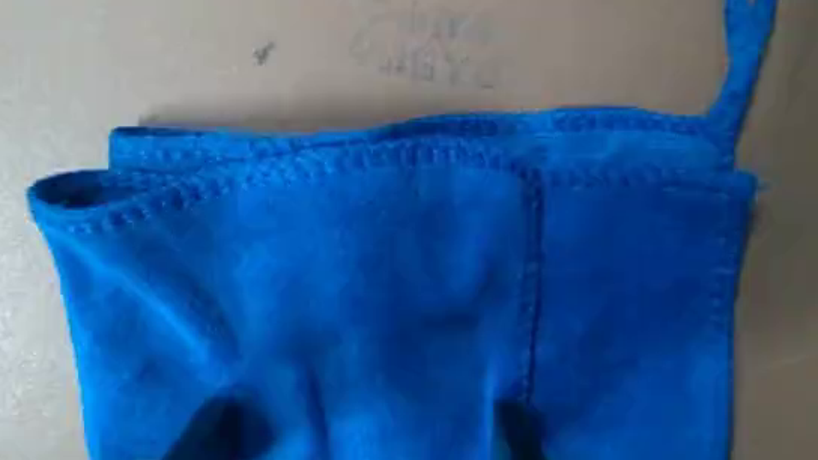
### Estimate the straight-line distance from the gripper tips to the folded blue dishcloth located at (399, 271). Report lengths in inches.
1.8 in away.

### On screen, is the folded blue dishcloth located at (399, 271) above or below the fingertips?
In the 2D image, the folded blue dishcloth located at (399, 271) is above the fingertips.

